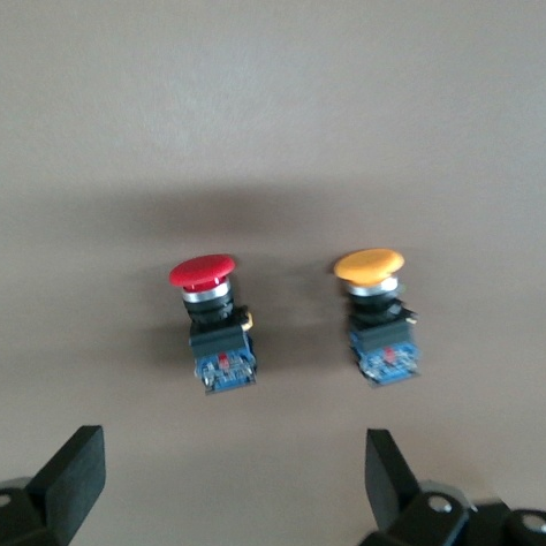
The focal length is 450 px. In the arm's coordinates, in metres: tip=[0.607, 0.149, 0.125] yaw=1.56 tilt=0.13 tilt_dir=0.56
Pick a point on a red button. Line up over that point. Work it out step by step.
Red button: at (211, 323)
Where the gripper would land: (236, 341)
Error right in the picture ≈ -0.015 m
Error up in the picture ≈ 0.011 m
Picture right, in the arm's axes = (cos(yaw), sin(yaw)) = (cos(1.56), sin(1.56)) = (0.011, 1.000)
Picture up, in the arm's axes = (-sin(yaw), cos(yaw)) = (-1.000, 0.011)
Move = error right × picture right + error up × picture up = -0.015 × (0.011, 1.000) + 0.011 × (-1.000, 0.011) = (-0.011, -0.015) m
New position = tip + move = (0.607, 0.149) + (-0.011, -0.015) = (0.596, 0.134) m
Distance to move = √((-0.011)² + (-0.015)²) = 0.019 m
Lined up already (within 0.02 m)? 0.019 < 0.02, so yes
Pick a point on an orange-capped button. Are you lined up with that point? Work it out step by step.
Orange-capped button: at (379, 317)
Where the gripper would land: (236, 341)
Error right in the picture ≈ 0.086 m
Error up in the picture ≈ 0.011 m
Picture right, in the arm's axes = (cos(yaw), sin(yaw)) = (cos(1.56), sin(1.56)) = (0.011, 1.000)
Picture up, in the arm's axes = (-sin(yaw), cos(yaw)) = (-1.000, 0.011)
Move = error right × picture right + error up × picture up = 0.086 × (0.011, 1.000) + 0.011 × (-1.000, 0.011) = (-0.010, 0.086) m
New position = tip + move = (0.607, 0.149) + (-0.010, 0.086) = (0.597, 0.235) m
Distance to move = √((-0.010)² + 0.086²) = 0.087 m
Lined up (within 0.02 m)? 0.087 ≥ 0.02, so no
